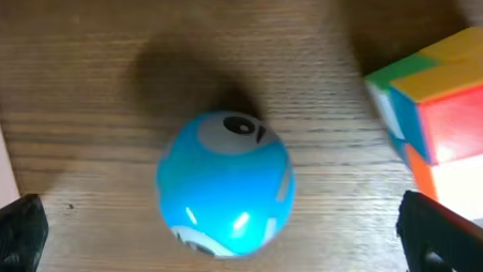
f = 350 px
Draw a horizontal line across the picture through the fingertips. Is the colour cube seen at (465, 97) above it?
Yes.
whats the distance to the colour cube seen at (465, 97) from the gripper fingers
Approximately 9.0 cm.
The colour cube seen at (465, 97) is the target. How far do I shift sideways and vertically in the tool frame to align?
8.2 cm to the right, then 2.1 cm up.
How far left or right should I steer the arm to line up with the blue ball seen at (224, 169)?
0.4 cm to the right.
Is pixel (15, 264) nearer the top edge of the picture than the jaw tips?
No.
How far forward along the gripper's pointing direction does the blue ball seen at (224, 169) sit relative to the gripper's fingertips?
Approximately 3.3 cm.
